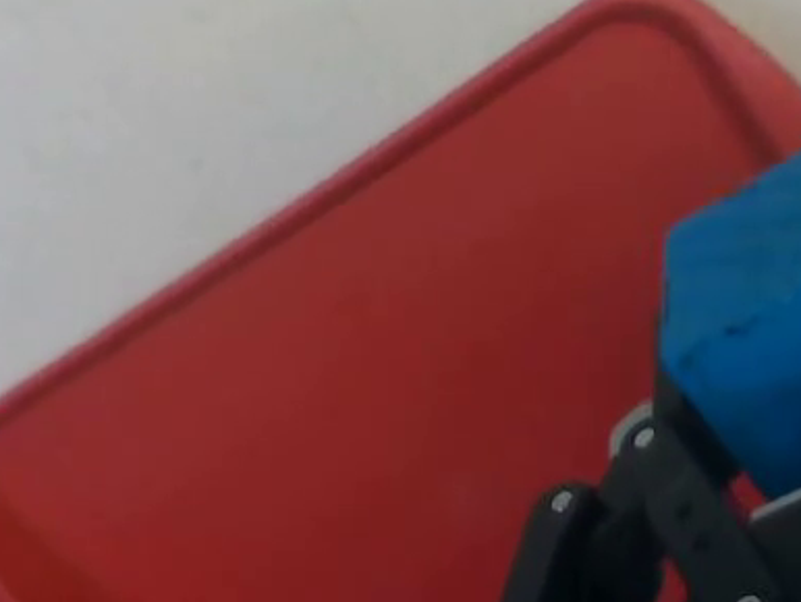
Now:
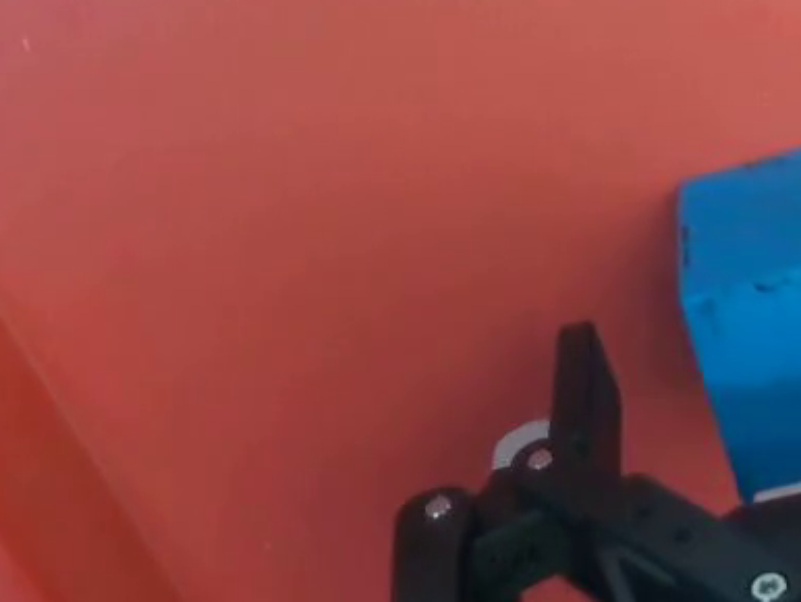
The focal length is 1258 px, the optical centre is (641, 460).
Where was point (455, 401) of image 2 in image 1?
[333, 574]
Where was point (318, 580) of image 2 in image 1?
out of view
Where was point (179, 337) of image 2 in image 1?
[177, 575]
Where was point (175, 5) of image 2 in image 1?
[111, 414]
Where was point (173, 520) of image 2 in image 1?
out of view
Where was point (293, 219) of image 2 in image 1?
[208, 499]
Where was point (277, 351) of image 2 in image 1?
[229, 570]
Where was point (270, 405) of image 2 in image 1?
[238, 600]
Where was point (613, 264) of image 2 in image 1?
[379, 480]
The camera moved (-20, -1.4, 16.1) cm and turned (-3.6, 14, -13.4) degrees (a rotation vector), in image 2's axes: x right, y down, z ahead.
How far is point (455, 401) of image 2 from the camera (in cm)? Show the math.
Match in image 1: (333, 574)
Lens distortion: small
Without the rotation = (333, 574) rotated by (3.6, -14, 13.4) degrees = (-28, 382)
Parallax in x = -28 − 455 = -483 px
Pixels from centre = -28 − 641 = -669 px
Depth = (focal length × move right − pixels from centre × move ahead) / parallax = (1258 × (-20) − (-669) × 16.1) / (-483) = (-25160 − (-10770.9)) / (-483) = -14389.1 / (-483) = 29.8 cm
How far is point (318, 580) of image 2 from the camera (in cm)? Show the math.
Match in image 1: out of view, so can't triangulate
Depth by eye ≈ 33.4 cm
